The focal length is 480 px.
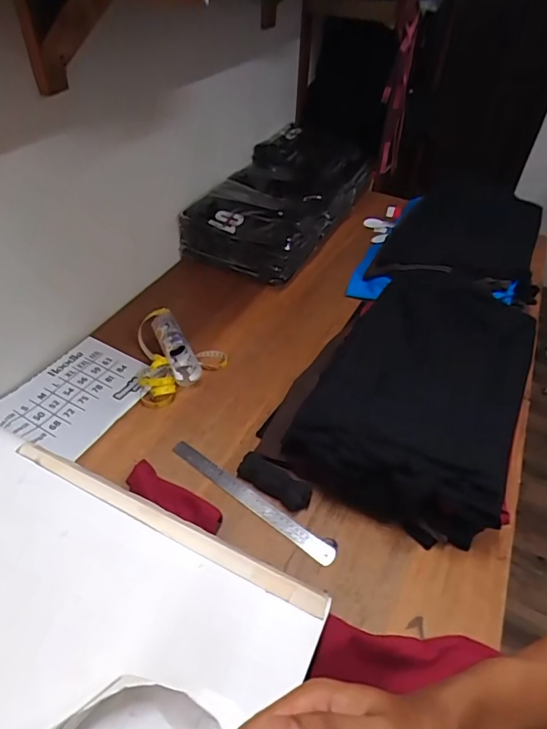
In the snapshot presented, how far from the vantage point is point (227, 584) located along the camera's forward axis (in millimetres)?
536

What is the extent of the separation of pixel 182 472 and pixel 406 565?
1.265 feet

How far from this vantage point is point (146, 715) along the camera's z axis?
1.434 feet

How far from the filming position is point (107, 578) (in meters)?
0.524

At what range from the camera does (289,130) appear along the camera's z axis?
1.511 metres

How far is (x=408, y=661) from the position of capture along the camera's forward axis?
0.610 metres

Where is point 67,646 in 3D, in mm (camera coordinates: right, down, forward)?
(-204, 279, 479)

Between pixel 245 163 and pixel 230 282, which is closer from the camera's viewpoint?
pixel 230 282

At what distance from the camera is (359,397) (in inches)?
35.20

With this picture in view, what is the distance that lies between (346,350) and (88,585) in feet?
2.039

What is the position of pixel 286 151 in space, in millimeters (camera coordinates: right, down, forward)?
(38, -624, 1416)

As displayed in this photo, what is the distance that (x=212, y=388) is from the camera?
0.951m

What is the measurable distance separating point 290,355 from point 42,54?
2.154 feet

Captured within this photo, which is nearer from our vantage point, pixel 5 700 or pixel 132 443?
pixel 5 700

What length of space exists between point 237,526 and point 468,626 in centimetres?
35.7

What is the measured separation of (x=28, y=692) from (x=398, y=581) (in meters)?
0.493

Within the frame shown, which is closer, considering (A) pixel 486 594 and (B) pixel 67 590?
(B) pixel 67 590

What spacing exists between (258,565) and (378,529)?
0.288m

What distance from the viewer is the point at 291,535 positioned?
752 millimetres

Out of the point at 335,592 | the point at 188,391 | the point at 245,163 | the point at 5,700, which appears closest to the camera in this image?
the point at 5,700

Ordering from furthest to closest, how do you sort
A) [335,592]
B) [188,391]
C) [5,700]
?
1. [188,391]
2. [335,592]
3. [5,700]

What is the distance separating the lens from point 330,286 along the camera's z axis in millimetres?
1207

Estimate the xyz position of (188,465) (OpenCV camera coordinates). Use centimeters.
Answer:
(-14.6, 17.2, 82.9)
